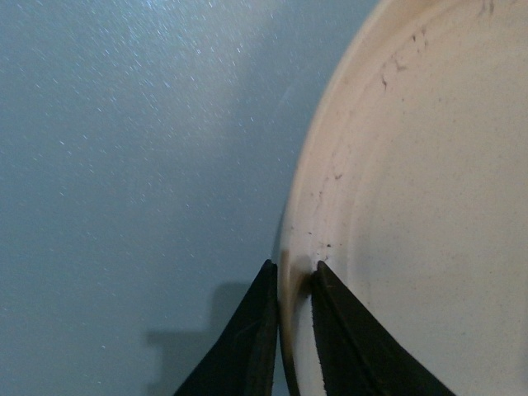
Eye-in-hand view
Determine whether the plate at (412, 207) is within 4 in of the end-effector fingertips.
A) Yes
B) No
A
